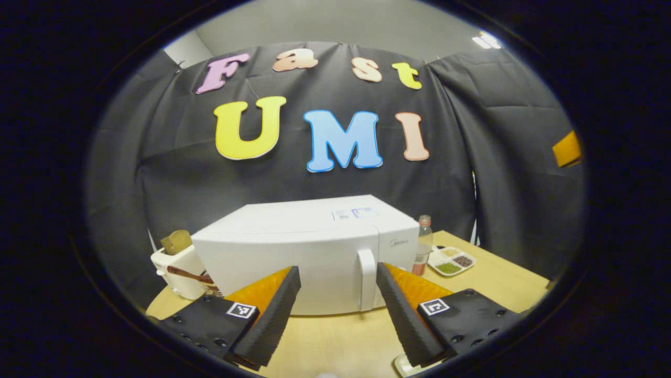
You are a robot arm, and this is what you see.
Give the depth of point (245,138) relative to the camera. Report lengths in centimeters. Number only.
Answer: 60.3
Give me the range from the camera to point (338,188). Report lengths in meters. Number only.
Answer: 0.709
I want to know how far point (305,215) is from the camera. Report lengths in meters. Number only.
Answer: 0.353
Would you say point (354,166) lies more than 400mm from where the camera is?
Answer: yes
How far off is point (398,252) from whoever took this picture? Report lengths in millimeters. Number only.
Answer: 259
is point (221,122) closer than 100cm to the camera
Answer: yes
